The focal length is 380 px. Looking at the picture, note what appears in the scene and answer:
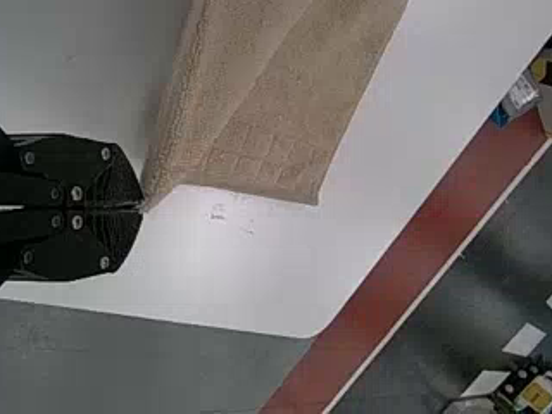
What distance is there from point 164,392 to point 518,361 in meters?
7.090

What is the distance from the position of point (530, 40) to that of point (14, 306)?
148.8cm

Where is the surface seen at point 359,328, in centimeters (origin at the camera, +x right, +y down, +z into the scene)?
(58.4, 85.1, 263.2)

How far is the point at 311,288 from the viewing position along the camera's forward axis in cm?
54.1

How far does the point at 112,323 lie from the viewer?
1.450 metres

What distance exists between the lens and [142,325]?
1.534 metres

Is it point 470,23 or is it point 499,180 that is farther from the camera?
point 499,180

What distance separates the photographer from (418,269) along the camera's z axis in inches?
104.28

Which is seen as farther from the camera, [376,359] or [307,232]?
[376,359]

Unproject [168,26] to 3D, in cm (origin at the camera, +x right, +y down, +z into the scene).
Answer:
(-7.9, -13.2, 27.1)

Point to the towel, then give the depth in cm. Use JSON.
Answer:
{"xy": [276, 130], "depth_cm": 36.2}

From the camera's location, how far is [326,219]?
1.579ft

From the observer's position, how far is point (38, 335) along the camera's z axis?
1303 mm

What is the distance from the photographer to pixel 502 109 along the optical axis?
1969 mm

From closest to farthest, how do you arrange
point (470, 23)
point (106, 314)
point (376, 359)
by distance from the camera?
point (470, 23) < point (106, 314) < point (376, 359)

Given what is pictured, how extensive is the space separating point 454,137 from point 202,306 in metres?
0.416

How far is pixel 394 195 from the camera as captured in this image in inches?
20.93

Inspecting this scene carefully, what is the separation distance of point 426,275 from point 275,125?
2.712m
